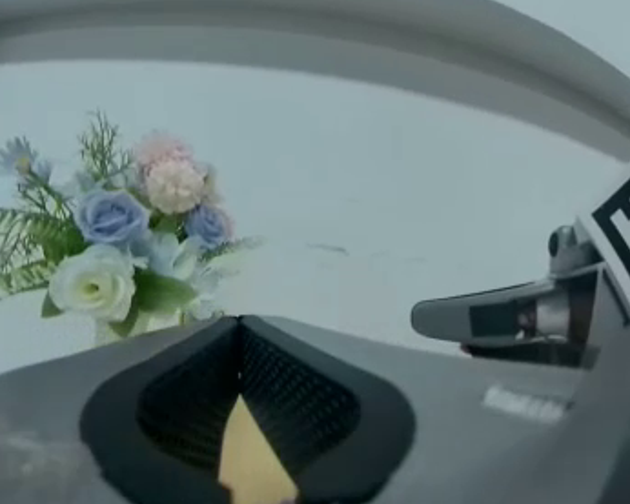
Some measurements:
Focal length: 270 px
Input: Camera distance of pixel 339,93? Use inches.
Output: 18.8 in
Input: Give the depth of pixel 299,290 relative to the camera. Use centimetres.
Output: 52.8 cm
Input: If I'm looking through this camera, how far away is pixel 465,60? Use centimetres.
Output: 51.5 cm
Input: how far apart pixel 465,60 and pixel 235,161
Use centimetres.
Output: 55.4 cm
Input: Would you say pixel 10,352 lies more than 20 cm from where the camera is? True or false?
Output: True
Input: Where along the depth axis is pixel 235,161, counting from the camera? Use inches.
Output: 18.3 in
